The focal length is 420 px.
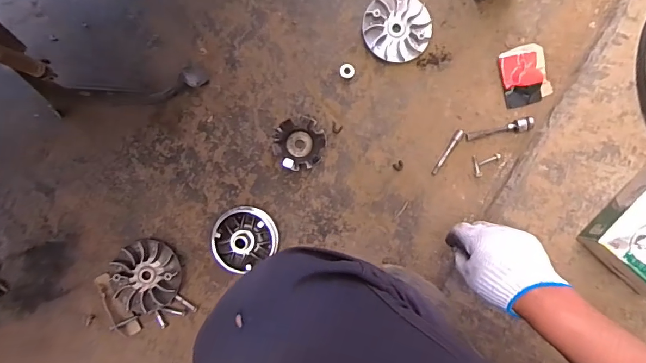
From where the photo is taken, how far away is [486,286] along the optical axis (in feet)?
1.63

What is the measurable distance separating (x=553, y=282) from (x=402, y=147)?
0.991 feet

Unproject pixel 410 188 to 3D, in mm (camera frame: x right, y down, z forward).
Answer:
(142, 12, 683)

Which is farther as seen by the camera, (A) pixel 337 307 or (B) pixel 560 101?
(B) pixel 560 101

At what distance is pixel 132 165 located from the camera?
26.90 inches

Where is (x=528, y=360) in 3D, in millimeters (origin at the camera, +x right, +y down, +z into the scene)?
(313, 273, 643)

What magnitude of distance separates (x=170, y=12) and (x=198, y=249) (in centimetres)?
39.0

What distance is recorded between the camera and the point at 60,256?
2.232 ft

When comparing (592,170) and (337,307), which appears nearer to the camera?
(337,307)

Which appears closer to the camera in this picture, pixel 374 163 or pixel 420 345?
pixel 420 345

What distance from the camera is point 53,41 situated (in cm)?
68.6

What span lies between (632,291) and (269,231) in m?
0.55

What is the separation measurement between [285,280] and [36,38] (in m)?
0.66

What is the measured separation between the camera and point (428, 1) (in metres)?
0.69

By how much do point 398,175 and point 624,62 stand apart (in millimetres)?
390

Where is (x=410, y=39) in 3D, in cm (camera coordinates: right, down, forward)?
(14.2, -22.9, 67.9)

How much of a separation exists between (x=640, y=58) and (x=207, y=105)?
678 millimetres

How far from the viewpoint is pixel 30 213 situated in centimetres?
68.0

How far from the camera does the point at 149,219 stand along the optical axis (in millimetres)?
679

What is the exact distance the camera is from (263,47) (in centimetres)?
68.7

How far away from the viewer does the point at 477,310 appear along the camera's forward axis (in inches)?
25.66
